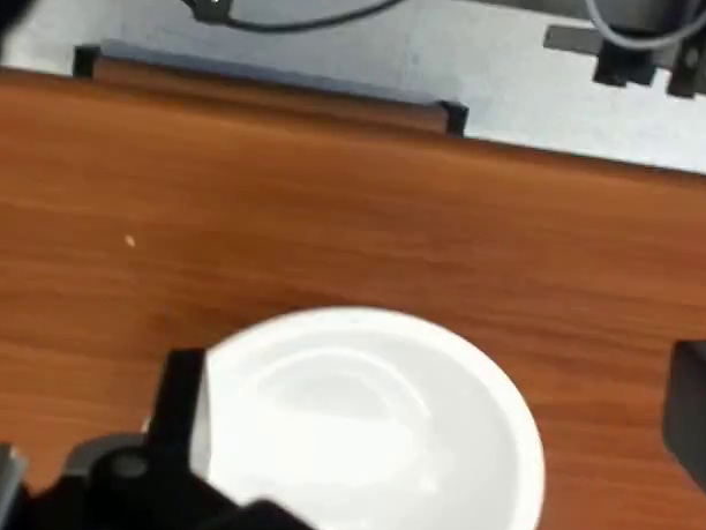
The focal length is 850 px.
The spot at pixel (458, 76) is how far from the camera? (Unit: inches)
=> 48.0in
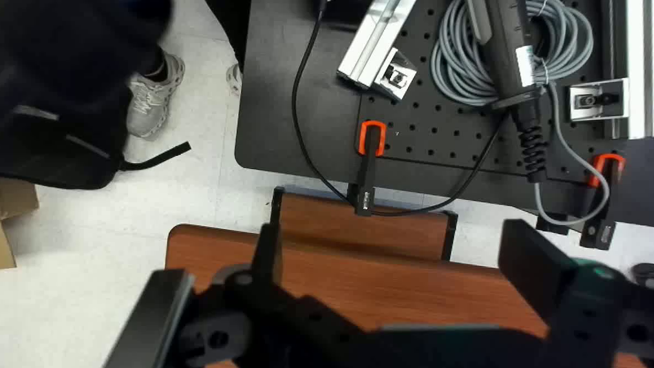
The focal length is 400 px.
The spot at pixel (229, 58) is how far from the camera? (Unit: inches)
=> 49.9in
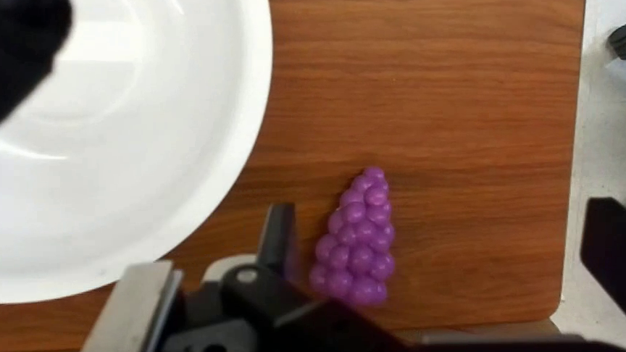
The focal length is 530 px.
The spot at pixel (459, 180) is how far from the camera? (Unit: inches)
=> 11.9in
